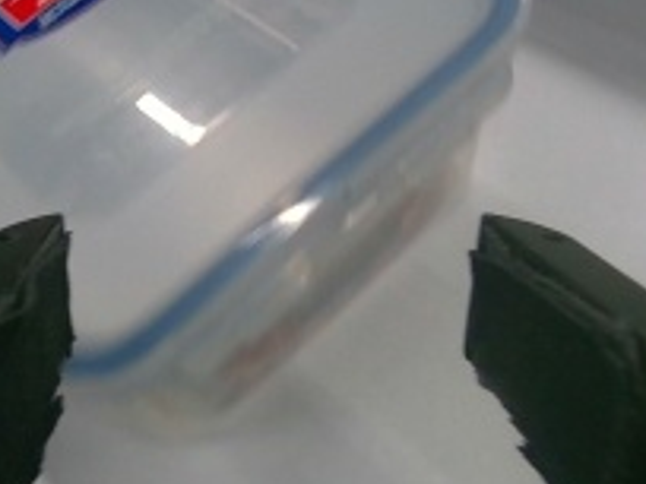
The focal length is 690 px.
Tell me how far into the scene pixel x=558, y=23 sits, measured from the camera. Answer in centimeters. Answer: 22.2
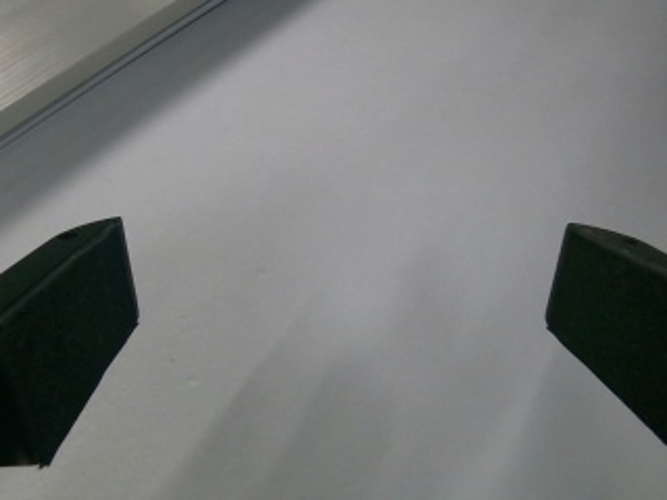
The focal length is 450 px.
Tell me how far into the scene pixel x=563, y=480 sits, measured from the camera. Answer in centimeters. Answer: 12.2
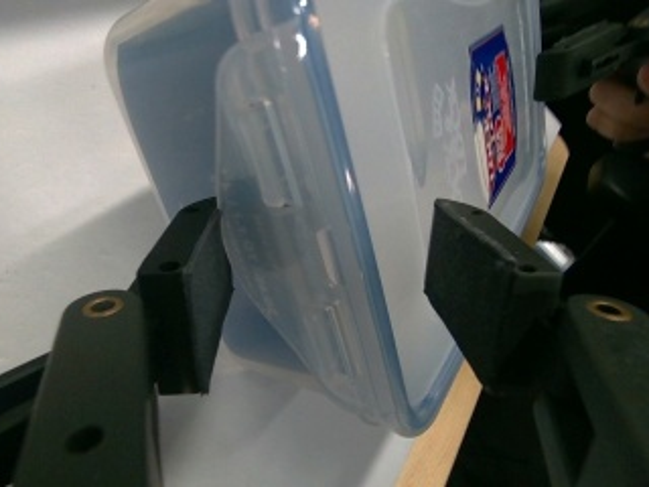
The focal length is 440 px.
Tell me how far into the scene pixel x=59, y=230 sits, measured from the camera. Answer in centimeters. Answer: 13.7
